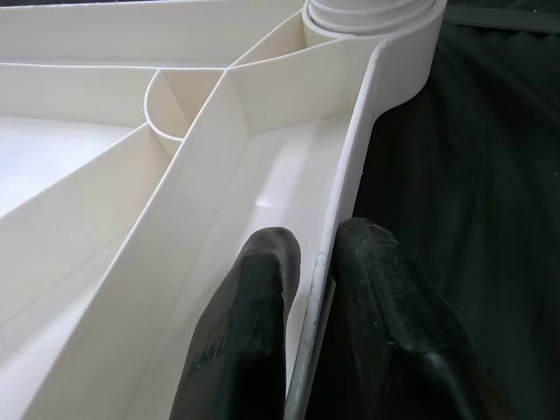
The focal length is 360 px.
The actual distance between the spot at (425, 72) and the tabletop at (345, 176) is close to 13 cm.
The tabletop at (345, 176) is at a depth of 10 cm.
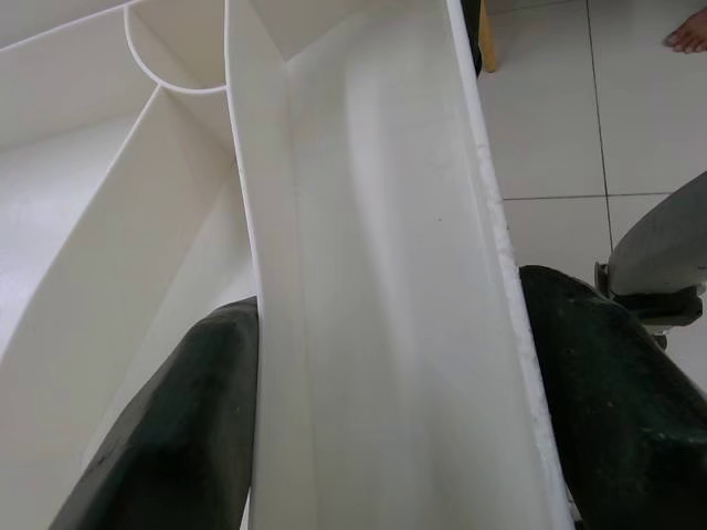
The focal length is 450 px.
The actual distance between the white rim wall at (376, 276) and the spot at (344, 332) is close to 2 cm.
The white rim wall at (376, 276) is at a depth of 12 cm.
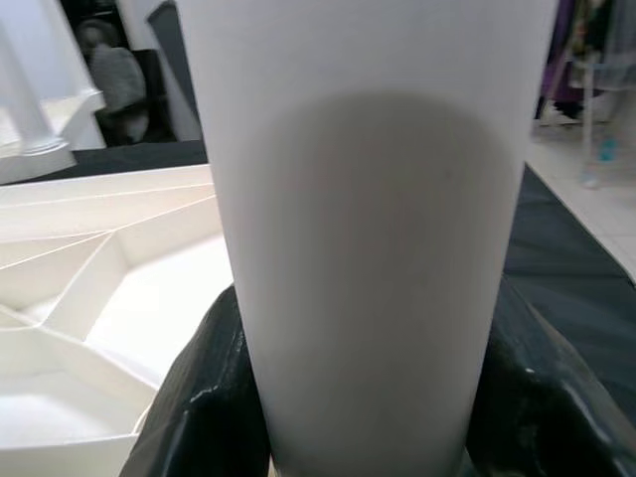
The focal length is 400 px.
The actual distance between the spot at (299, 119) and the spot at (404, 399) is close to 4 cm.
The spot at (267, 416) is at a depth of 6 cm.
